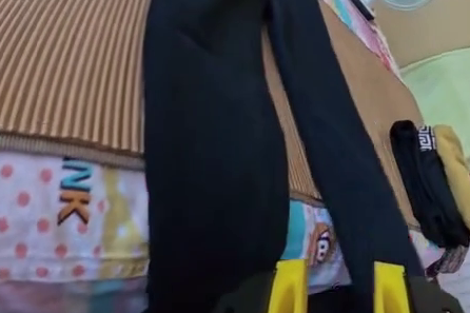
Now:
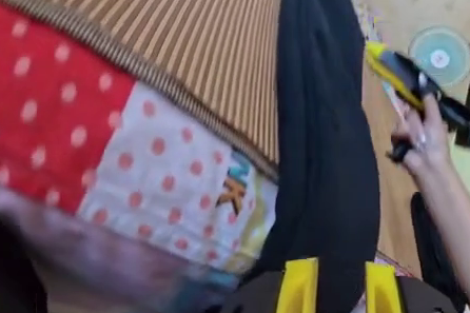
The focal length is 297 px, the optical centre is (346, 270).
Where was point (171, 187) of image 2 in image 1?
[6, 226]
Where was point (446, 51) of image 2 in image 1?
out of view
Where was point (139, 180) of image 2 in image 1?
out of view
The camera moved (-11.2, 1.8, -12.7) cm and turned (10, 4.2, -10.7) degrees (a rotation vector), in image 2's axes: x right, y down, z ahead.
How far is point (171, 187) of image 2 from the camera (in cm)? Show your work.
Same point in image 1: (6, 226)
Lens distortion: too large to triangulate
Estimated depth ≈ 26.0 cm
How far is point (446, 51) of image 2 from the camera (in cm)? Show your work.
Same point in image 1: out of view, so can't triangulate
Estimated depth ≈ 173.2 cm
